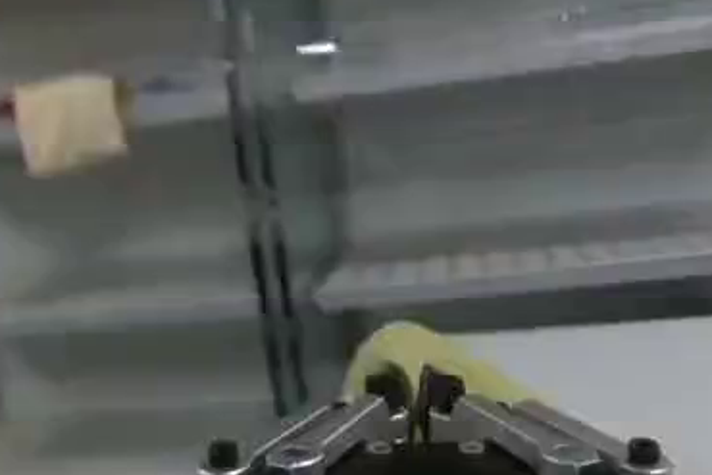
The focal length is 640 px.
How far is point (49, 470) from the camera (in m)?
1.31
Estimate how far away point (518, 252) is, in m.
1.19
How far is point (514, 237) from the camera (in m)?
1.30
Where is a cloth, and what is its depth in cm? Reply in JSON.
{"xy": [68, 108], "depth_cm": 110.5}
